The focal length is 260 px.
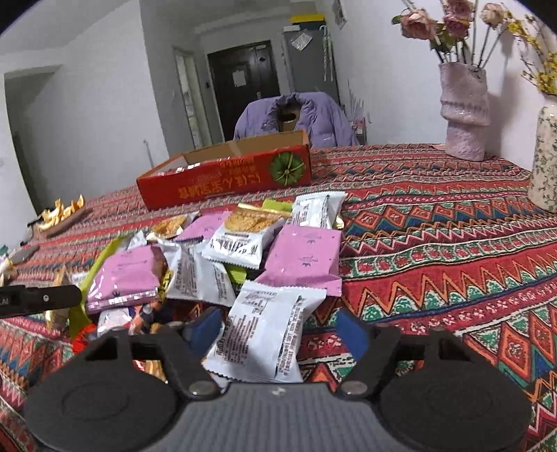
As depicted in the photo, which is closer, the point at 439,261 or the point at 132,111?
the point at 439,261

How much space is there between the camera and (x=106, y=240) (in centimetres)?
39.5

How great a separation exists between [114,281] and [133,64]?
313.3cm

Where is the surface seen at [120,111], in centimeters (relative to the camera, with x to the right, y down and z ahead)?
(-184.5, -162.5, 226.3)

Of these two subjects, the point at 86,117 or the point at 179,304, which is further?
the point at 86,117

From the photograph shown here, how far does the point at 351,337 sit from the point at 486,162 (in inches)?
24.71

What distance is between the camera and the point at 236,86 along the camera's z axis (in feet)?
13.146

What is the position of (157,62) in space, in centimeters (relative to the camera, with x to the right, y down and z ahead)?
(-143.5, -220.9, 216.9)

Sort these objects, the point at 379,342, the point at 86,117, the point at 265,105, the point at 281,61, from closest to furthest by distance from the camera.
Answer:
1. the point at 379,342
2. the point at 265,105
3. the point at 86,117
4. the point at 281,61

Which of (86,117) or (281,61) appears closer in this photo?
(86,117)

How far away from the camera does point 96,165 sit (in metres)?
2.612

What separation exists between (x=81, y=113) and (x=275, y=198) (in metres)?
3.505

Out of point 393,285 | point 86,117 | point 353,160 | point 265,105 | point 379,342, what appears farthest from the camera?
point 86,117

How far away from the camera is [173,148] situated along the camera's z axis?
271.7 centimetres

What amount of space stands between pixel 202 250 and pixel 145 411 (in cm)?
20.7

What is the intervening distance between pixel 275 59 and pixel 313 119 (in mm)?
3832

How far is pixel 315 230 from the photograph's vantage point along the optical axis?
242 millimetres

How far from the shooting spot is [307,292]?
0.184 m

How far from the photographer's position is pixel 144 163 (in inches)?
104.46

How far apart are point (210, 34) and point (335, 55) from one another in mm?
2814

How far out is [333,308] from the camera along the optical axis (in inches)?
7.55

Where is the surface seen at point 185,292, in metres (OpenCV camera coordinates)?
(-0.071, 0.031, 0.185)

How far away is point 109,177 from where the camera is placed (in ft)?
8.911
